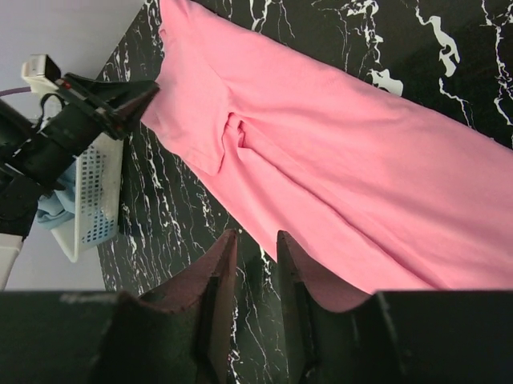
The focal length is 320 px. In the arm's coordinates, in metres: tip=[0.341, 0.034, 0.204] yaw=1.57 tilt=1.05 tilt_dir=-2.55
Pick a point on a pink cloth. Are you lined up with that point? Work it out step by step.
Pink cloth: at (394, 195)
Where the gripper would land if it went straight down: (401, 205)
Error right in the image: about -0.006 m
Error up in the image: about 0.009 m
Image right, in the arm's axes = (cos(yaw), sin(yaw)) = (cos(1.57), sin(1.57)) = (0.001, 1.000)
Image up, in the arm's axes = (-sin(yaw), cos(yaw)) = (-1.000, 0.001)
Move = error right * image right + error up * image up = -0.006 * (0.001, 1.000) + 0.009 * (-1.000, 0.001) = (-0.009, -0.006) m
New position = tip + move = (0.341, 0.034) + (-0.009, -0.006) = (0.332, 0.028) m
Distance to move = sqrt((-0.009)^2 + (-0.006)^2) = 0.011 m
Lined up (within 0.02 m)? 0.011 < 0.02, so yes
